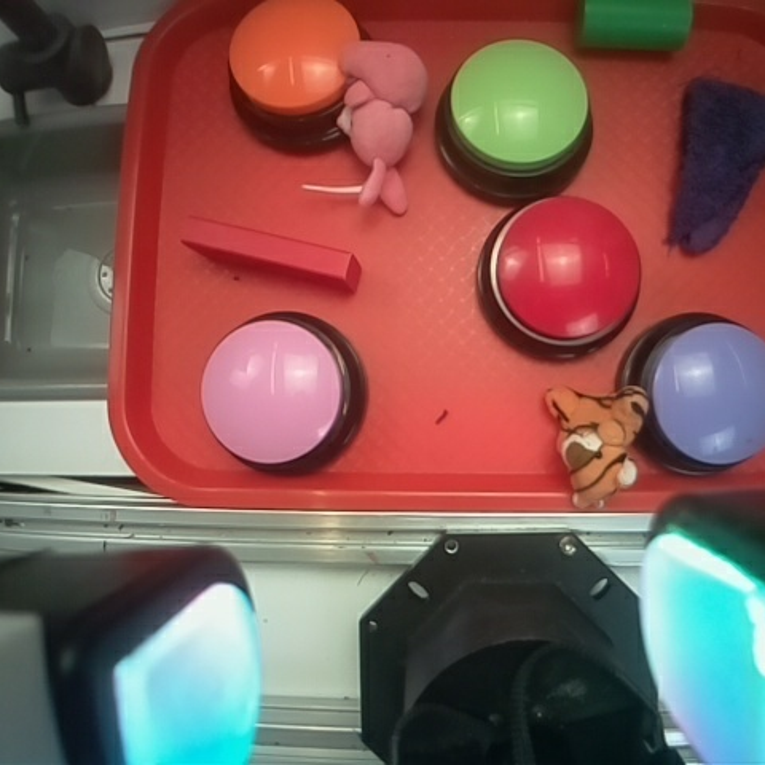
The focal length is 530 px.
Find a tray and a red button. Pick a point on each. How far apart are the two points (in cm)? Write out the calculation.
Tray: pixel (453, 455), depth ≈ 29.0 cm
Red button: pixel (561, 271), depth ≈ 26.6 cm
Gap in the image plane ≈ 11.1 cm
Depth gap = 29.0 - 26.6 = 2.4 cm
Distance = sqrt(gap in the image plane^2 + depth gap^2) = sqrt(11.1^2 + 2.4^2) = 11.4 cm
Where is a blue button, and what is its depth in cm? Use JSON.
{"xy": [711, 391], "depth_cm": 26.7}
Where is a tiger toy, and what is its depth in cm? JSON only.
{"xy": [596, 442], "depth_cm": 26.6}
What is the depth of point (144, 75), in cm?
28.1
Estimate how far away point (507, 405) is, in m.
0.292
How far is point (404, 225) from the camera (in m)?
0.294
